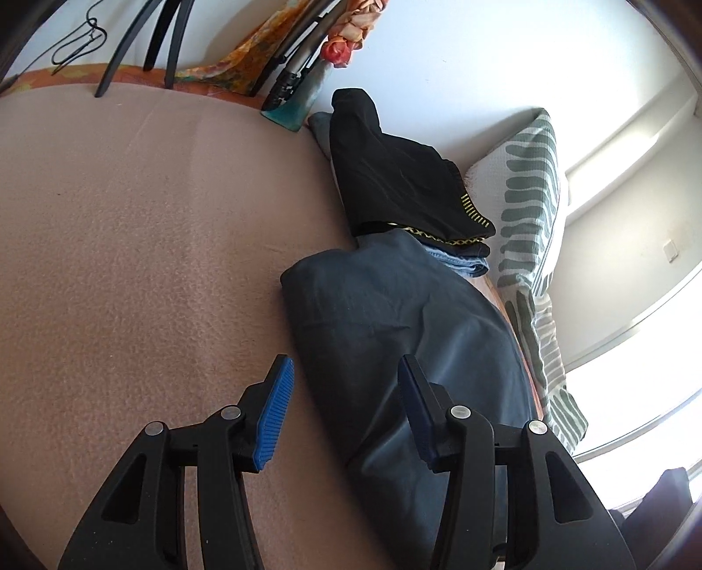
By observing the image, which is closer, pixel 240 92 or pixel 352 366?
pixel 352 366

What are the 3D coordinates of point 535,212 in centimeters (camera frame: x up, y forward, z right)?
(19.1, 52.6, 46.9)

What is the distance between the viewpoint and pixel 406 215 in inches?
10.76

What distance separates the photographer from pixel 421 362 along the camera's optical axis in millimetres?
173

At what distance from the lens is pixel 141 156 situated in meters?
0.15

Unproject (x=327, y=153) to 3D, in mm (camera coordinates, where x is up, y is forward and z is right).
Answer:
(172, 311, -23)

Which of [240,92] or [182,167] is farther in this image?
[240,92]

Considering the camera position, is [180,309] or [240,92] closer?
[180,309]

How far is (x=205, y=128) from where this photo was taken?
0.21m

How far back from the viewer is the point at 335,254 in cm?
18.5

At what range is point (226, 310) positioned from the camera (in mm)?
144

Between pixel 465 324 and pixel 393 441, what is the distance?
12.8 cm

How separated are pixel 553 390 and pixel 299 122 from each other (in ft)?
3.84

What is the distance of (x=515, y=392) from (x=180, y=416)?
27.3 cm

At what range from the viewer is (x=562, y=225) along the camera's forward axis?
79.9 centimetres

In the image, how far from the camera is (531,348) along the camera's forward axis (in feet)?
1.67

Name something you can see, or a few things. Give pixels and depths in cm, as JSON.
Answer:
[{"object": "pink blanket", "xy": [132, 263], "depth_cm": 11.5}]

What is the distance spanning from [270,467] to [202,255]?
128 mm
